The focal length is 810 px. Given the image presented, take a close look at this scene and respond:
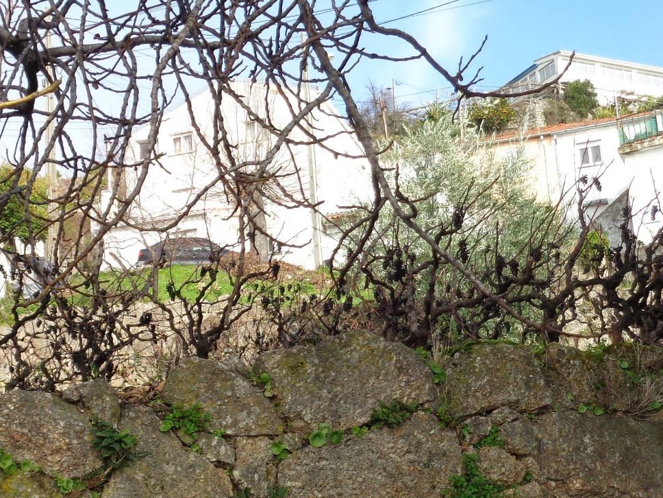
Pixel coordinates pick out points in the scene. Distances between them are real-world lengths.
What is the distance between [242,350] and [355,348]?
511mm

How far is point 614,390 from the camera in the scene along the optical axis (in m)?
2.89

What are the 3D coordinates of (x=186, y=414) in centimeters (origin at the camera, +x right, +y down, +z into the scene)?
(-44, 51, 246)

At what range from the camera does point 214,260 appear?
2.82 m

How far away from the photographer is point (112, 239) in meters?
4.03

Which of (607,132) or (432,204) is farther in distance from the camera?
(607,132)

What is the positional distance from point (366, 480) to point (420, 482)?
0.61ft

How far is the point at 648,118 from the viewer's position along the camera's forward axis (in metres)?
20.9

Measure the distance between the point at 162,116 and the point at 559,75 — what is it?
1118mm

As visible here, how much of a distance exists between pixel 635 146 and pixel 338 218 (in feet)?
63.5

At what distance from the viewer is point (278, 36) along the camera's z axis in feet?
7.18

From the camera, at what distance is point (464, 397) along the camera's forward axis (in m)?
2.75

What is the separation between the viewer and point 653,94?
4167 centimetres

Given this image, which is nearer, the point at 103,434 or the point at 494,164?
the point at 103,434

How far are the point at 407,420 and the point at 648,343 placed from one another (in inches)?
43.5

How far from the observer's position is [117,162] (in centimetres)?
211

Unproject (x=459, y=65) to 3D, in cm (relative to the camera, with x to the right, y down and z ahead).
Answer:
(30, -42, 191)

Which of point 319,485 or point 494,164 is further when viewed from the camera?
point 494,164

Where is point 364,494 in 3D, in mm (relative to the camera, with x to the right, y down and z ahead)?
(106, 780, 2505)

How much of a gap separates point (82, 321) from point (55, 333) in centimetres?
18

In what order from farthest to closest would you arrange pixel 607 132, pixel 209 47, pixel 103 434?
pixel 607 132
pixel 103 434
pixel 209 47

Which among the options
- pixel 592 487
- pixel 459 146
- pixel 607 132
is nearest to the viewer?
pixel 592 487

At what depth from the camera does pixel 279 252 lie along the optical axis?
2.23 metres
